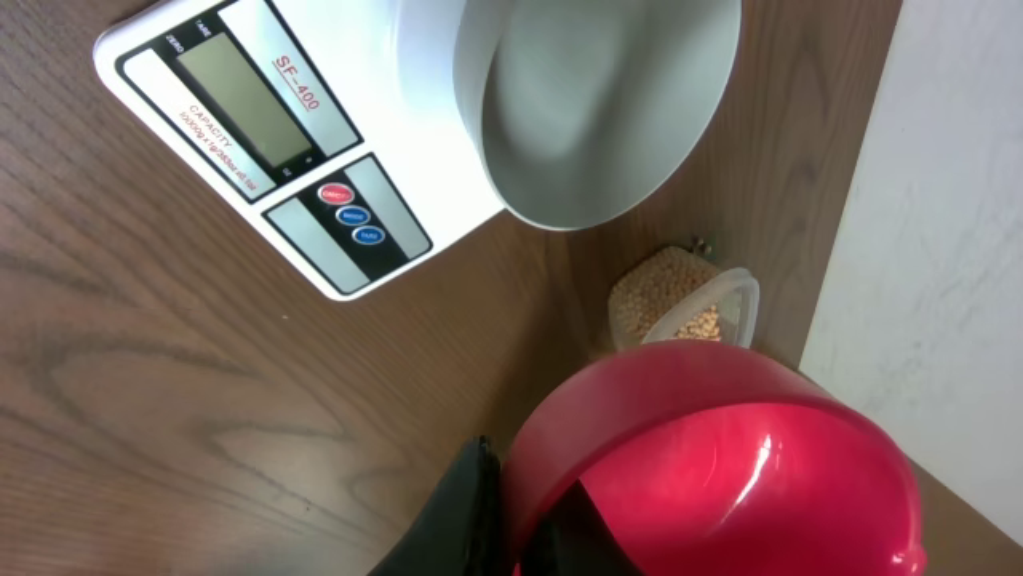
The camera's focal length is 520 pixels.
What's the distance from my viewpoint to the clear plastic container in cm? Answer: The camera is 39.3 centimeters from the clear plastic container.
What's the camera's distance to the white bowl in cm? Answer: It's 24.6 centimeters away.
